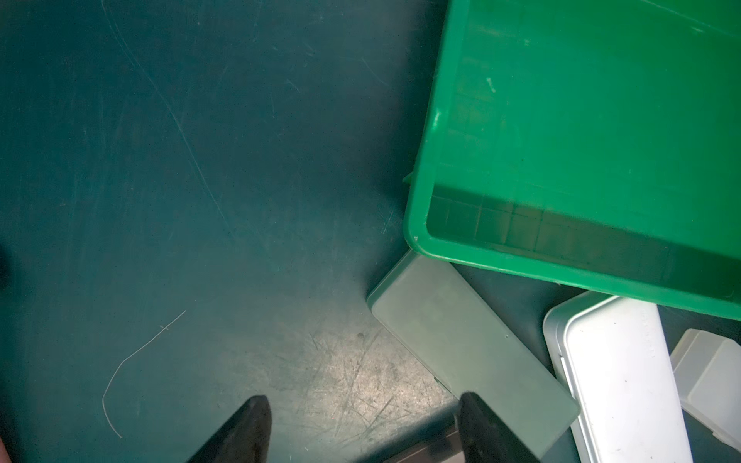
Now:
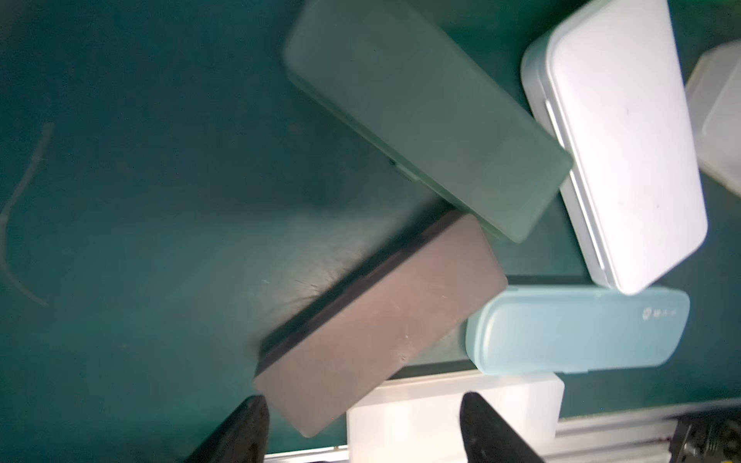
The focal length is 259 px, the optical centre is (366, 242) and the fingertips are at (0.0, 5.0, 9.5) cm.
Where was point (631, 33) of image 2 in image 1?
[629, 329]
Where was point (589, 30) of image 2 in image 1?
[597, 323]
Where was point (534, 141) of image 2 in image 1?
[549, 388]
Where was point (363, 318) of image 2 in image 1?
out of view
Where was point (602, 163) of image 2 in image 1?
[605, 416]
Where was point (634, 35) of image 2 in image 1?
[632, 331]
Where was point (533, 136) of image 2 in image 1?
[549, 385]
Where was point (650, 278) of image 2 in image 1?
out of view
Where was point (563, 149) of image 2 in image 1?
[572, 397]
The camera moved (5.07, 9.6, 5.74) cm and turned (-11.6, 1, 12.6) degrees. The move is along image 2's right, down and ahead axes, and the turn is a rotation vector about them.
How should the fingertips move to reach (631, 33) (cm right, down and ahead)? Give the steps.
In image 1: (629, 329)
Lens distortion: small, but non-square pixels can throw off triangulation
Estimated depth ≈ 16.1 cm
Right of the camera ≈ 16.5 cm
Down from the camera ≈ -12.2 cm
Offset = (right, down, depth) - fingertips = (16.5, -12.2, 16.1) - (0.0, 5.0, 9.5) = (16.5, -17.2, 6.6) cm
Between the fingers? no
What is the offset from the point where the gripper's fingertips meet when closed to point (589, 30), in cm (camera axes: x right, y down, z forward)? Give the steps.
In image 1: (597, 323)
Lens distortion: small, but non-square pixels can throw off triangulation
Estimated depth ≈ 15.7 cm
Right of the camera ≈ 13.5 cm
Down from the camera ≈ -12.1 cm
Offset = (right, down, depth) - fingertips = (13.5, -12.1, 15.7) - (0.0, 5.0, 9.5) = (13.5, -17.1, 6.2) cm
Between the fingers? no
